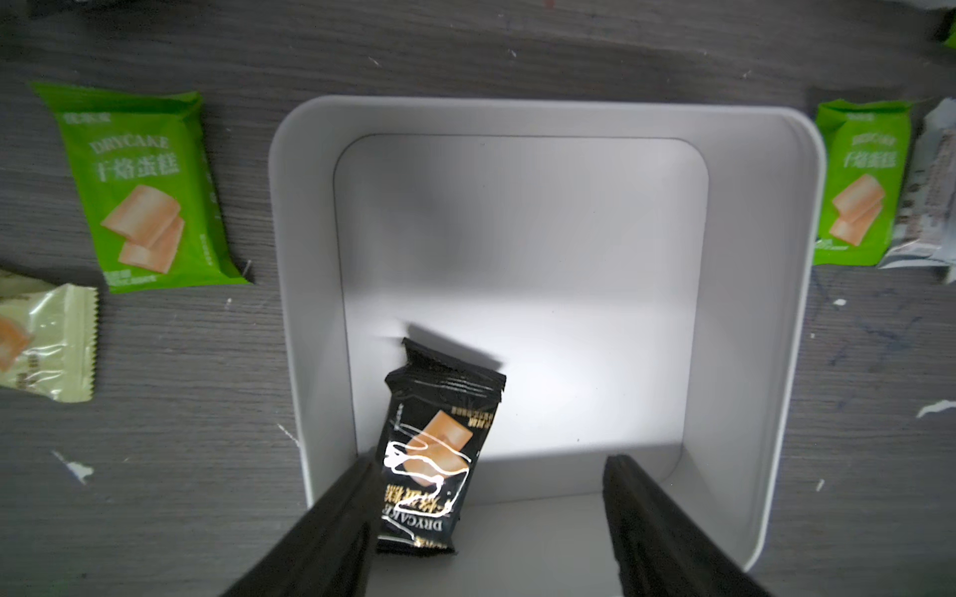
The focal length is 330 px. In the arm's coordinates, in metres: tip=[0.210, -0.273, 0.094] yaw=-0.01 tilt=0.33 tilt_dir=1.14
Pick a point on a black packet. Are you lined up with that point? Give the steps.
Black packet: at (434, 453)
Spot straight below the gripper: (465, 391)
Gap right in the image ≈ -0.014 m
Gap up in the image ≈ -0.023 m
Image right, in the arm's axes = (cos(yaw), sin(yaw)) = (cos(-0.01), sin(-0.01)) = (1.000, -0.010)
Image up, in the arm's axes = (-sin(yaw), cos(yaw)) = (0.010, 1.000)
Move = gap right × image right + gap up × image up = -0.014 × (1.000, -0.010) + (-0.023) × (0.010, 1.000) = (-0.014, -0.023) m
Target = tip + move = (0.210, -0.273) + (-0.014, -0.023) = (0.196, -0.296) m
Length of the move = √((-0.014)² + (-0.023)²) = 0.027 m
Lined up (within 0.02 m)? 0.027 ≥ 0.02, so no
